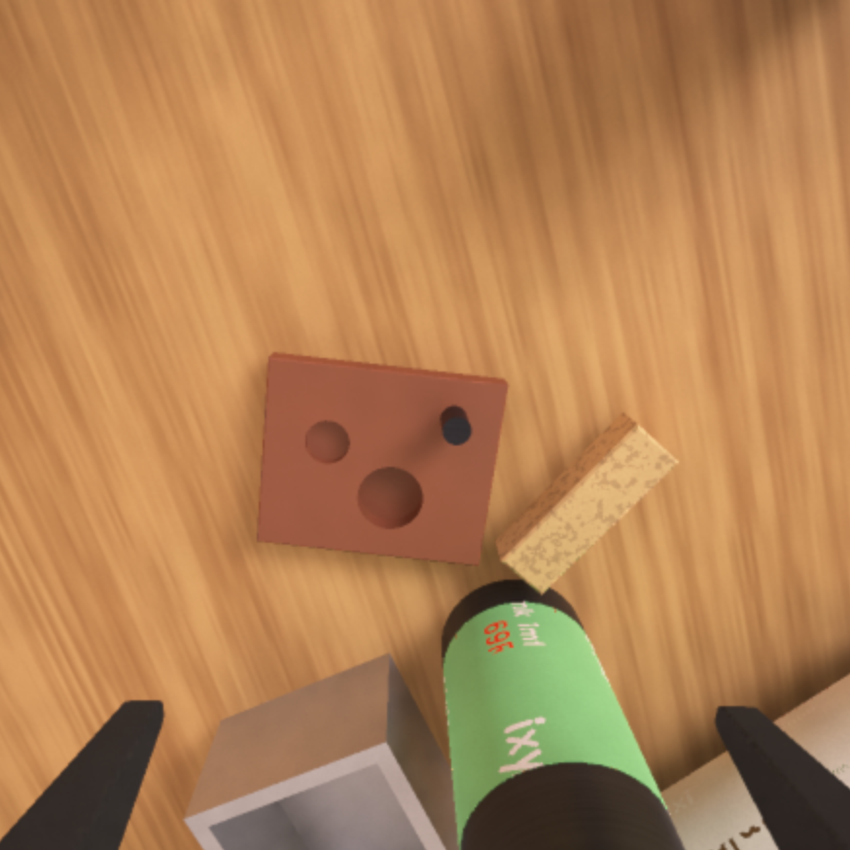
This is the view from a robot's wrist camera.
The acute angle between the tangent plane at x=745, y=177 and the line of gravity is 90 deg.
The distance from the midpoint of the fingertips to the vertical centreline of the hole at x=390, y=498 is 10 mm.
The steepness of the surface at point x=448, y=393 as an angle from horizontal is 0 deg.
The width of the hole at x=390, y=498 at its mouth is 19 mm.
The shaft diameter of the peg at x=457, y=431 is 7 mm.
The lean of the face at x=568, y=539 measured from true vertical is 90 deg.
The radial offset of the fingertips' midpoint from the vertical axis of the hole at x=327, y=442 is 32 mm.
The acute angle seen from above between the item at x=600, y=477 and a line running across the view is 48 deg.
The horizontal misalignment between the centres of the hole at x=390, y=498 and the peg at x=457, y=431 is 29 mm.
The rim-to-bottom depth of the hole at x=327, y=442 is 3 mm.
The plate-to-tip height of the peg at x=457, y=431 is 13 mm.
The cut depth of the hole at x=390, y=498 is 7 mm.
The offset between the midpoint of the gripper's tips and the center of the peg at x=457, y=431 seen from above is 25 mm.
